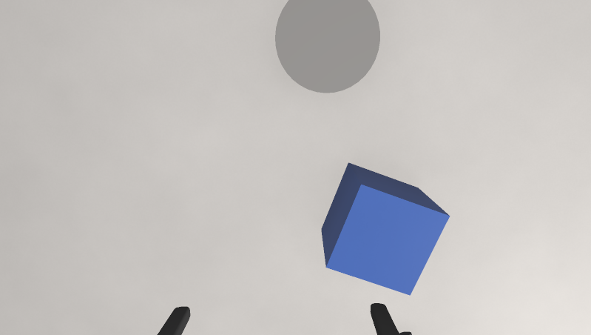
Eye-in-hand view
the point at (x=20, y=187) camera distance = 19.8 centimetres.
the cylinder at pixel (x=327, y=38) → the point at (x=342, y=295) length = 15.0 centimetres.
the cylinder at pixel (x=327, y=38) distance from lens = 15.6 centimetres.
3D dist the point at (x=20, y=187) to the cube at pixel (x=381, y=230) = 20.3 centimetres.
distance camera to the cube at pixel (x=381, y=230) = 15.3 centimetres.
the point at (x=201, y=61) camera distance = 17.9 centimetres.
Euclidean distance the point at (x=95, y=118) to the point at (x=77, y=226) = 6.6 centimetres.
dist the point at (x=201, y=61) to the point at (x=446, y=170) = 14.7 centimetres.
